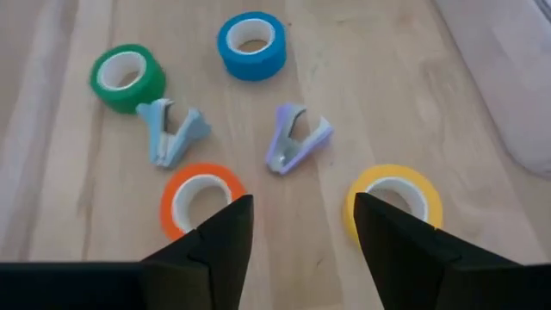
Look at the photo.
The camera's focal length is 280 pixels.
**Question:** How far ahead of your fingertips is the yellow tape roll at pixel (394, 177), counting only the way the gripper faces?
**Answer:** That'd be 8.1 centimeters.

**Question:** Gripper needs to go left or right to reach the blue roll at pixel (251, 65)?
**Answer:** Left, judging by the image.

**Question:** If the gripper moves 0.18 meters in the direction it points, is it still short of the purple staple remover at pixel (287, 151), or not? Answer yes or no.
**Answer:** no

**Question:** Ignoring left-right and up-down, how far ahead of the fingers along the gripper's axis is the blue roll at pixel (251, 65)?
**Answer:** Roughly 16.0 centimeters.

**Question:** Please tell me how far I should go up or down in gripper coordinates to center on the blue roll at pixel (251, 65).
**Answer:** Move 4.5 centimeters up.

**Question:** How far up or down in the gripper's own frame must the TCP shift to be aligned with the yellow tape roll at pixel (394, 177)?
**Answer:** It's 2.6 centimeters down in the gripper's frame.

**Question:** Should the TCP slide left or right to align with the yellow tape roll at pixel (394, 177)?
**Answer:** Confirmed: right.

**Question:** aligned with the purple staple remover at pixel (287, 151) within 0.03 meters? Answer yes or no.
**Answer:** yes

